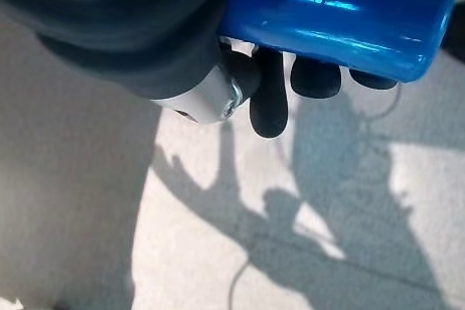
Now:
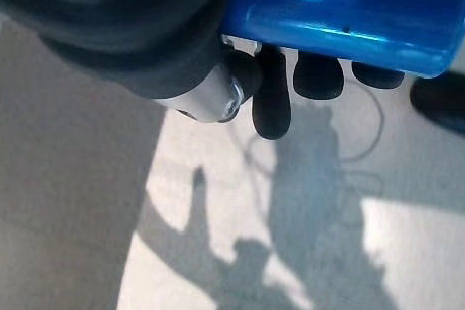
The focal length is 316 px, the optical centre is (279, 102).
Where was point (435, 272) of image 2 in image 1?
[453, 214]
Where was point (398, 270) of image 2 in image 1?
[413, 212]
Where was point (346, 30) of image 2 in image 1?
moved
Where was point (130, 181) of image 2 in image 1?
[141, 124]
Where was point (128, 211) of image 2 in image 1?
[141, 153]
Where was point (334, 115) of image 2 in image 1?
hidden
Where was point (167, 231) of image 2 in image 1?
[180, 172]
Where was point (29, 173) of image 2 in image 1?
[43, 116]
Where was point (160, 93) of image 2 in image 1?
on the gripper
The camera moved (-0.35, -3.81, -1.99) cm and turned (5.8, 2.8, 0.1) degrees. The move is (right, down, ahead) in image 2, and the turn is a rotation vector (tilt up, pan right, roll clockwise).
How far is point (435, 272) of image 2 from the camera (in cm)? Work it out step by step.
In image 1: (453, 214)
Lens distortion: small
Without the rotation = (453, 214) rotated by (-5.8, -2.8, -0.1) degrees = (440, 248)
Shift in y = 248 - 272 = -24 px
Pixels from centre = 248 - 102 = 146 px
Depth = (focal length * move down - pixels from centre * move ahead) / shift = (316 * (-3.81) - 146 * (-1.99)) / (-24) = (-1203.96 - (-290.54)) / (-24) = -913.42 / (-24) = 38.1 cm
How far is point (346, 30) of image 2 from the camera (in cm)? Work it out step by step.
In image 1: it moved, so can't triangulate
Estimated depth: about 8.3 cm
